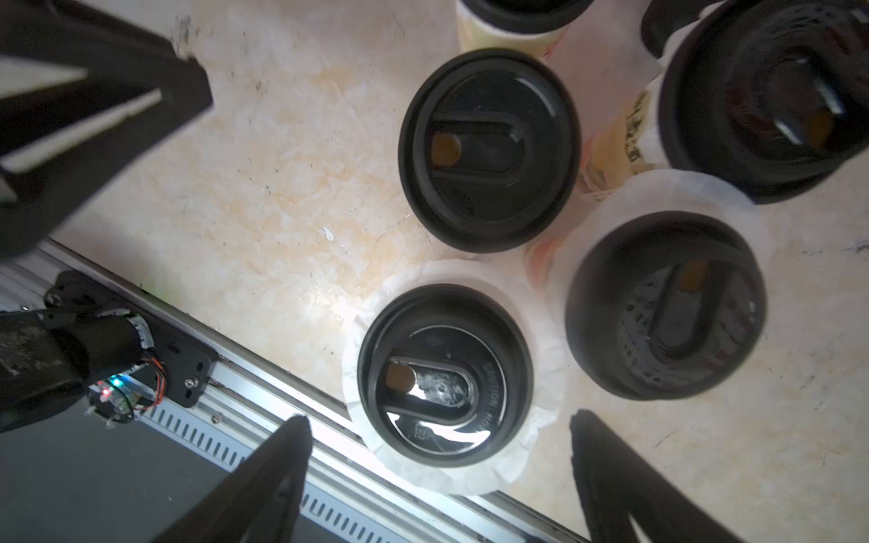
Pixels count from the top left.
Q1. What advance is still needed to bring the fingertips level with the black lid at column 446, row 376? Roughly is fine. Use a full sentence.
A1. The approach-axis offset between the TCP and the black lid at column 446, row 376 is 5 centimeters.

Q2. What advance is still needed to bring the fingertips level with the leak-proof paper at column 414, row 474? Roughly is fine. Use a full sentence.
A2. The approach-axis offset between the TCP and the leak-proof paper at column 414, row 474 is 4 centimeters.

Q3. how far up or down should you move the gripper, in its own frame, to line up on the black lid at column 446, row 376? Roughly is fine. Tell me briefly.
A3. The gripper should go 2 centimeters down.

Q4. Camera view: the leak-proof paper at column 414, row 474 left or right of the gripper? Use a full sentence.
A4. Horizontally, the leak-proof paper at column 414, row 474 is offset from the gripper to the left.

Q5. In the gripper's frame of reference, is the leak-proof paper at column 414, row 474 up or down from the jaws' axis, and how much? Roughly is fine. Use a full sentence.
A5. Relative to where the jaws point in the wrist view, the leak-proof paper at column 414, row 474 is 8 centimeters down.

